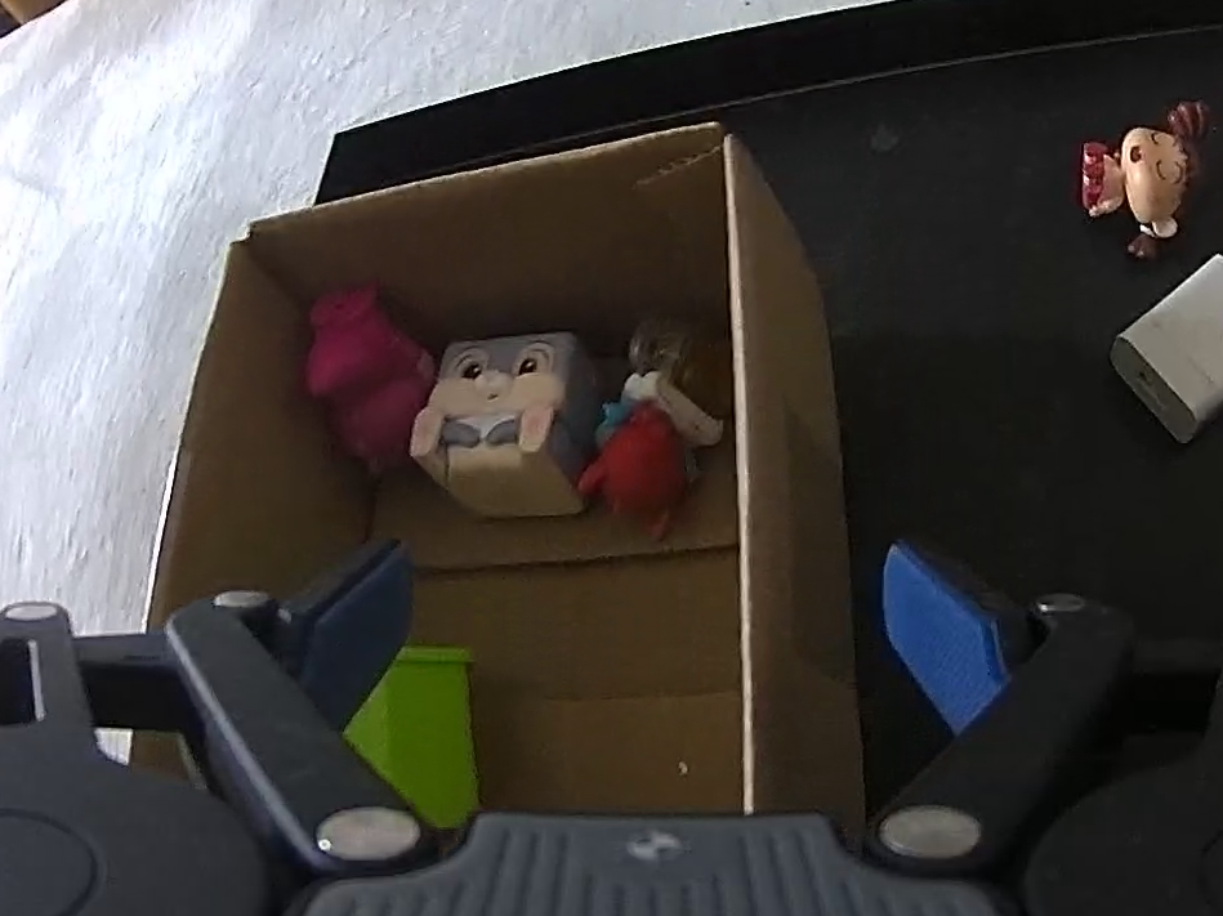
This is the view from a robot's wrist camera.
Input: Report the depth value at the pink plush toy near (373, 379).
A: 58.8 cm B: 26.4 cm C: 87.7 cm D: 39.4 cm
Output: B
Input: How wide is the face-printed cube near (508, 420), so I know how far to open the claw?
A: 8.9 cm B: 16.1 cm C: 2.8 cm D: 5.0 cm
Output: D
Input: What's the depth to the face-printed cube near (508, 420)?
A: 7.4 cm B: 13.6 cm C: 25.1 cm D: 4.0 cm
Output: C
